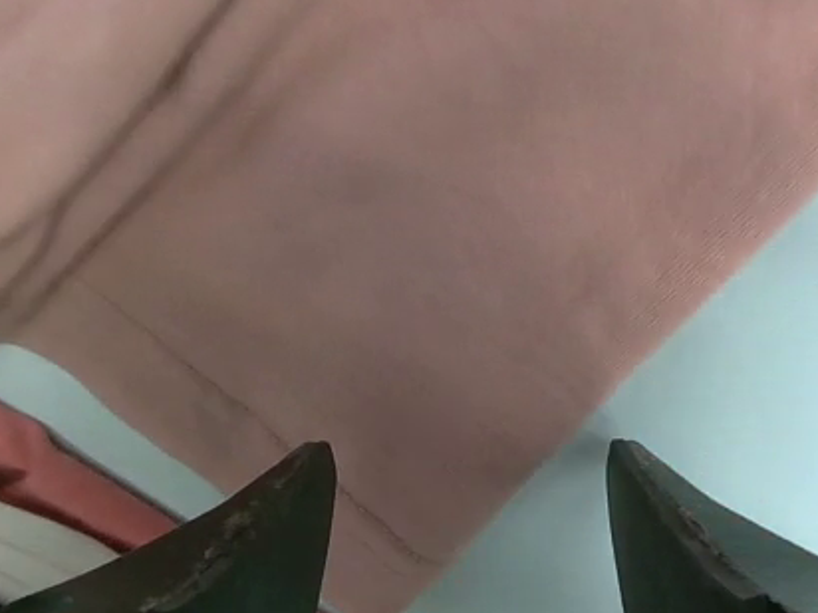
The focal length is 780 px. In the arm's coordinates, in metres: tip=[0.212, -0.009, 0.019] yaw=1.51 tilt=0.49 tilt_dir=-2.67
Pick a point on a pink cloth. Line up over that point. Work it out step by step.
Pink cloth: at (372, 171)
Where the gripper would land: (483, 431)
Error right in the picture ≈ -0.020 m
Error up in the picture ≈ 0.052 m
Picture right, in the arm's axes = (cos(yaw), sin(yaw)) = (cos(1.51), sin(1.51)) = (0.061, 0.998)
Picture up, in the arm's axes = (-sin(yaw), cos(yaw)) = (-0.998, 0.061)
Move = error right * picture right + error up * picture up = -0.020 * (0.061, 0.998) + 0.052 * (-0.998, 0.061) = (-0.053, -0.017) m
Goal = tip + move = (0.212, -0.009) + (-0.053, -0.017) = (0.159, -0.026) m
Distance to move = sqrt((-0.053)^2 + (-0.017)^2) = 0.056 m
Lined up before the move (within 0.02 m)? 0.056 >= 0.02, so no
